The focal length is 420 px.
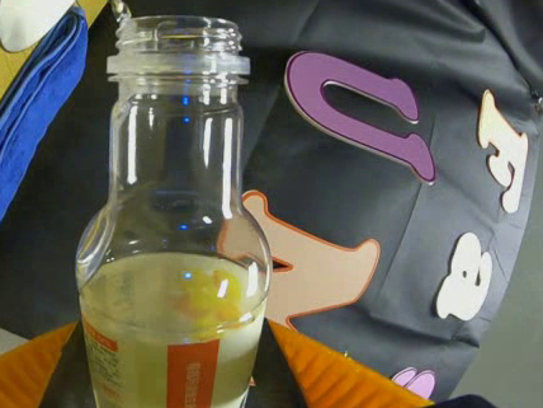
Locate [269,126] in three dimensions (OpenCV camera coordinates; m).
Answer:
(-0.001, -0.141, 0.650)

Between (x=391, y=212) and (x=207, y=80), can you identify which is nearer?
(x=207, y=80)

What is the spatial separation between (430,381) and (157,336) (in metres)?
0.994

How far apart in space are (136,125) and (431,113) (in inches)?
33.27

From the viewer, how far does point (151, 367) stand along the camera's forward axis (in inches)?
4.11

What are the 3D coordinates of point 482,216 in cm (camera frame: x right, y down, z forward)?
(53.5, 5.3, 93.3)

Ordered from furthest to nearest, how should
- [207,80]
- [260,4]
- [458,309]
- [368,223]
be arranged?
[458,309]
[368,223]
[260,4]
[207,80]

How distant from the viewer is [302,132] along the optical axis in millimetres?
678

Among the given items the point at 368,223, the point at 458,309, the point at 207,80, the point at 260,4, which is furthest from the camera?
the point at 458,309

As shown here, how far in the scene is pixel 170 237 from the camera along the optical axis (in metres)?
0.104

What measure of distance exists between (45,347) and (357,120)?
27.27 inches

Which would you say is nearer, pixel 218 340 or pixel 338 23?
pixel 218 340

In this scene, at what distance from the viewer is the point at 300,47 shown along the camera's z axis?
66.1 centimetres

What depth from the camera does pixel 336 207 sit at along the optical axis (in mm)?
705

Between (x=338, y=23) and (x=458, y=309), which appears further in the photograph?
(x=458, y=309)

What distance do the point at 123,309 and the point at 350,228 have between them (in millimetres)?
643

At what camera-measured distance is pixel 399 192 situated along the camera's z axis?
2.556 feet

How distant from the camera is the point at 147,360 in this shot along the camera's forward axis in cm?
10.3

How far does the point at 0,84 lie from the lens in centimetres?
28.1

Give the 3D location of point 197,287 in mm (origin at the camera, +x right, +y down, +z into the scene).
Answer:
(-18, 25, 103)

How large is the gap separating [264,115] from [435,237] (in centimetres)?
48.1

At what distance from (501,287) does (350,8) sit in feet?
2.986

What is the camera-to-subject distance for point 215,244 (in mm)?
107
